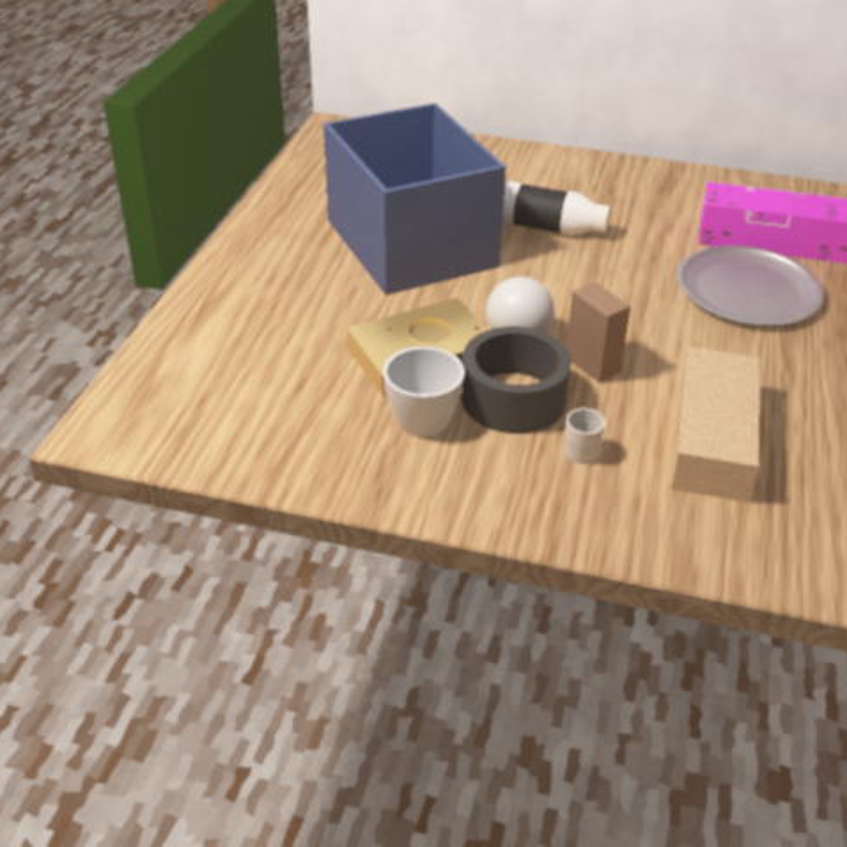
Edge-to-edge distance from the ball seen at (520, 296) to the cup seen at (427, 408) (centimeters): 9
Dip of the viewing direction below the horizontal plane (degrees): 41
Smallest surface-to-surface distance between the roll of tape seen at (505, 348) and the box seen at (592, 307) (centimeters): 3
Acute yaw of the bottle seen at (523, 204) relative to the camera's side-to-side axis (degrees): 18
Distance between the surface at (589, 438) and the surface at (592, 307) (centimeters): 14
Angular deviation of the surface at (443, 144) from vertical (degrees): 0
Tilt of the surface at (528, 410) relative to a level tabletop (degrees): 90
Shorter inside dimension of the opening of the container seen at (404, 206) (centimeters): 13
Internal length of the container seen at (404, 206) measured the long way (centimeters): 16
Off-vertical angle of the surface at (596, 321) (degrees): 1
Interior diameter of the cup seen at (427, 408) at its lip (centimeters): 6
